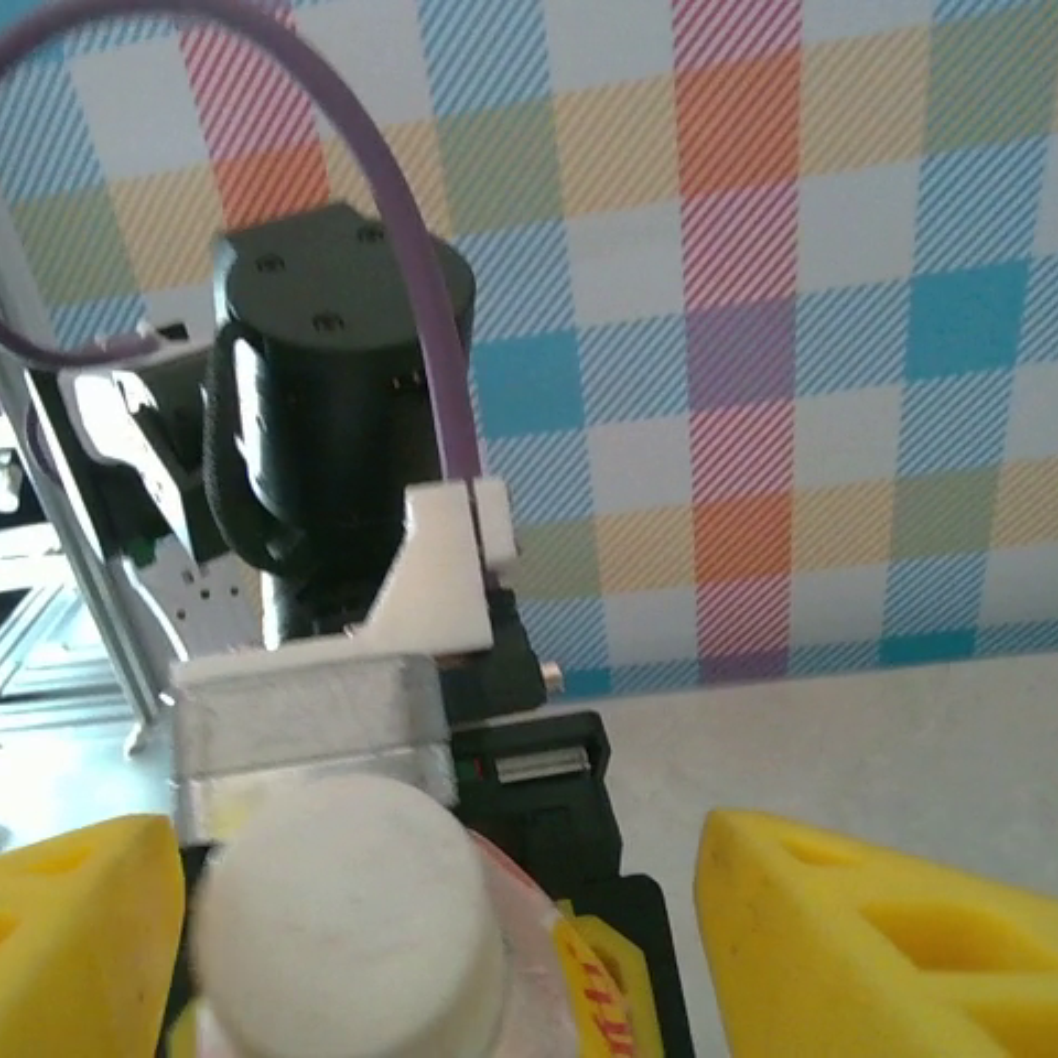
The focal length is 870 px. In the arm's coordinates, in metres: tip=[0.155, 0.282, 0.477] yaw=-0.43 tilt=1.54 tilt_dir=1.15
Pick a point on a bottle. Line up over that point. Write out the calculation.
Bottle: pixel (362, 931)
Going straight down, the gripper lands at: (437, 858)
Gap right in the image ≈ -0.007 m
Gap up in the image ≈ -0.012 m
Image right, in the arm's axes = (cos(yaw), sin(yaw)) = (cos(-0.43), sin(-0.43)) = (0.909, -0.417)
Image up, in the arm's axes = (-sin(yaw), cos(yaw)) = (0.417, 0.909)
Move = gap right * image right + gap up * image up = -0.007 * (0.909, -0.417) + (-0.012) * (0.417, 0.909) = (-0.011, -0.008) m
Target = tip + move = (0.155, 0.282) + (-0.011, -0.008) = (0.144, 0.274) m
Distance to move = sqrt((-0.011)^2 + (-0.008)^2) = 0.014 m
Lined up already (within 0.02 m)? 0.014 < 0.02, so yes
